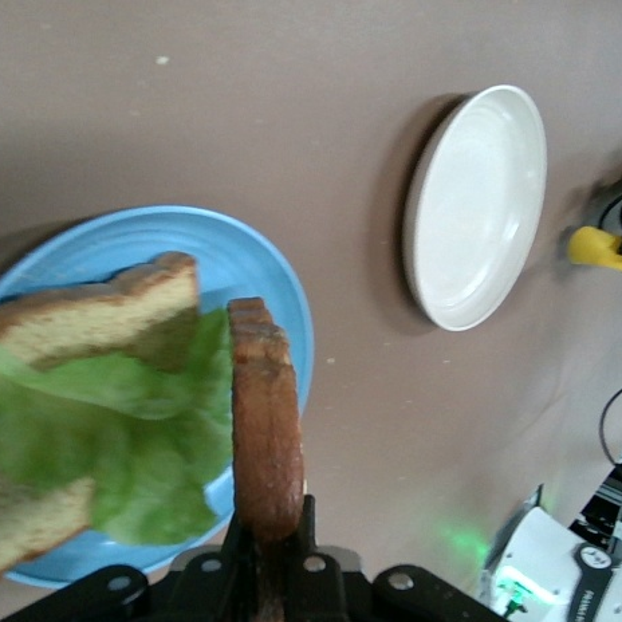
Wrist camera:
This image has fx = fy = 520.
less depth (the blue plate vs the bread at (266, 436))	The bread.
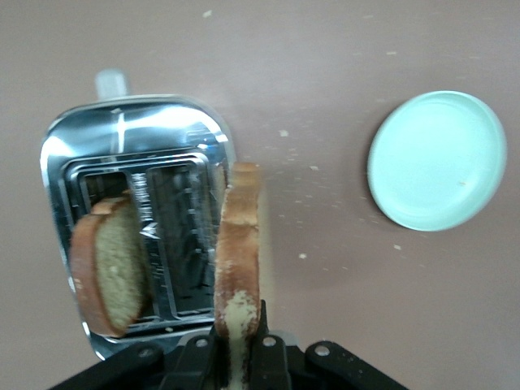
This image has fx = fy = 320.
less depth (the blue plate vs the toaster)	The toaster.
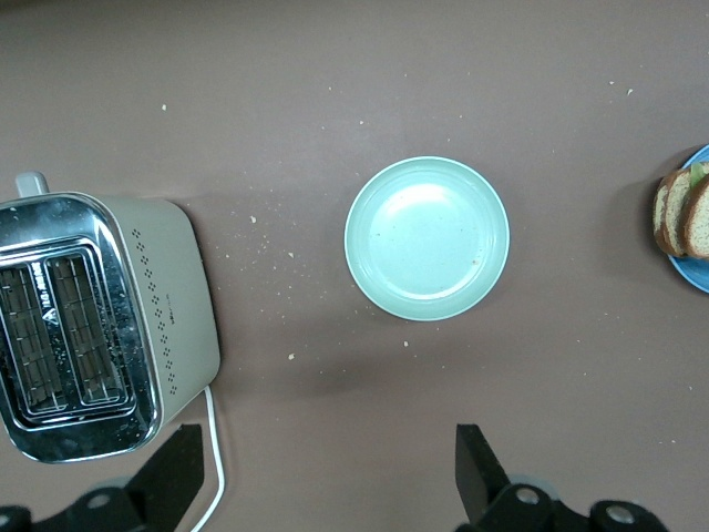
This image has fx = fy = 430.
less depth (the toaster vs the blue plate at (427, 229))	The toaster.
